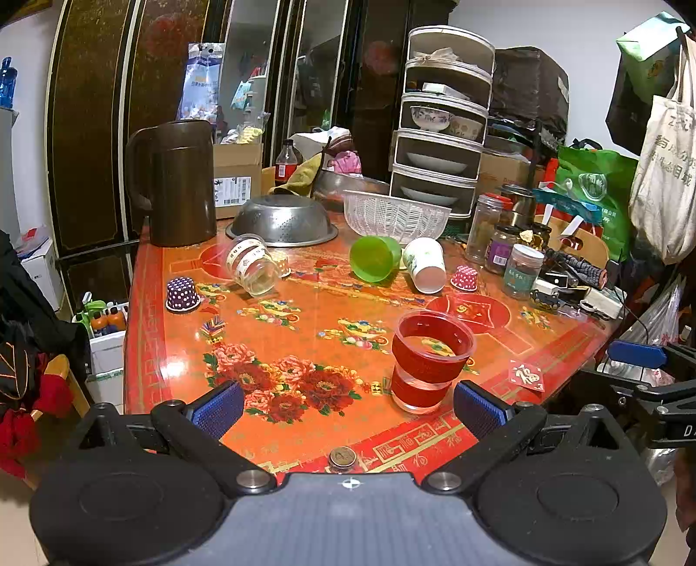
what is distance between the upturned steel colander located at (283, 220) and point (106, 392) About 96.0 cm.
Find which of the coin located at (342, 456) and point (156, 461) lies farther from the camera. The coin located at (342, 456).
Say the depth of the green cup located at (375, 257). About 49.8 cm.
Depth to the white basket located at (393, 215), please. About 57.9 cm.
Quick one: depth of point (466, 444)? About 25.9 cm.
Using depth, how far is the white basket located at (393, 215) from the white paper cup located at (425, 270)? About 16.0 cm.
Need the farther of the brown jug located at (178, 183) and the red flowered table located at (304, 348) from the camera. The brown jug.
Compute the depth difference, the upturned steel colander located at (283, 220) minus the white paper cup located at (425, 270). About 15.2 cm.
